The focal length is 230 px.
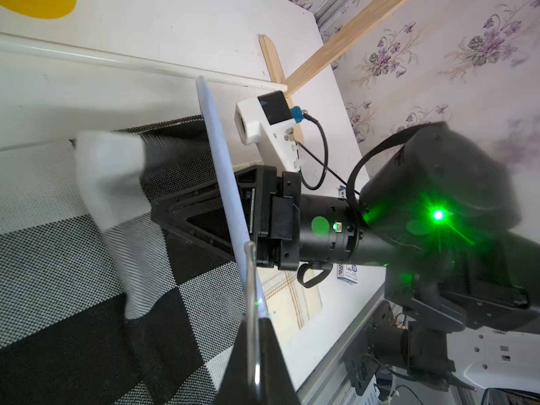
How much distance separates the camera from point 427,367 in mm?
364

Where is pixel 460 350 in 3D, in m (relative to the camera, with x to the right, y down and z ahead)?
(0.269, 0.196, 0.340)

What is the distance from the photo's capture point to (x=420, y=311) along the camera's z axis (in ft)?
0.620

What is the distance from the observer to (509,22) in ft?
1.617

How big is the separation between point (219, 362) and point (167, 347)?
64 mm

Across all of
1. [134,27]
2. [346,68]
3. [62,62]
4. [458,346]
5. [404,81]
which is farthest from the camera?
[346,68]

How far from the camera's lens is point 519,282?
0.178 meters

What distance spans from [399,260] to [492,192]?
7.7cm

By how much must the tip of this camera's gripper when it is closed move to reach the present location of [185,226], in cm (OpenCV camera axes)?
(-5.6, -3.3, 6.4)

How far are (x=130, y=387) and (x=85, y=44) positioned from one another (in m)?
0.337

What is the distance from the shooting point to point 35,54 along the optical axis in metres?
0.214

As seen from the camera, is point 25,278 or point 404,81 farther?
point 404,81

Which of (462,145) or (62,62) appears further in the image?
(62,62)

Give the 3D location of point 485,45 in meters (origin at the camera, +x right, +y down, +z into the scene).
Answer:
(0.470, -0.323, 0.520)

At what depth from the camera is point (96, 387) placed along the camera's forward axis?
6.83 inches

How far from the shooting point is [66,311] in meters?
0.174

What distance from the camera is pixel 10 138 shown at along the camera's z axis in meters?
0.188

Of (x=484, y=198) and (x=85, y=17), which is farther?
(x=85, y=17)

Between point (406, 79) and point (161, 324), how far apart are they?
75.1 cm

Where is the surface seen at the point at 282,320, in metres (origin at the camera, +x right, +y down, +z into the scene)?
(0.016, 0.160, 0.333)

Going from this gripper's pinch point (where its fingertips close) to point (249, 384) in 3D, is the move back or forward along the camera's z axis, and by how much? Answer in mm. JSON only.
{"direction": "back", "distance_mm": 33}

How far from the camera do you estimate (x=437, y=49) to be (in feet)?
1.878

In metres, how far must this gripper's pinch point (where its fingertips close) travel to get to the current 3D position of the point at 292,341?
0.292

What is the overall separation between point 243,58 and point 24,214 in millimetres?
387

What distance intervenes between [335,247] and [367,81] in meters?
0.668

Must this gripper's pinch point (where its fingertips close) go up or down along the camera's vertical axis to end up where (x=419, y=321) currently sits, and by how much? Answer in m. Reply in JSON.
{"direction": "down", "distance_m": 0.043}

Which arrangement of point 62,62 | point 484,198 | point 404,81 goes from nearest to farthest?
point 484,198 < point 62,62 < point 404,81
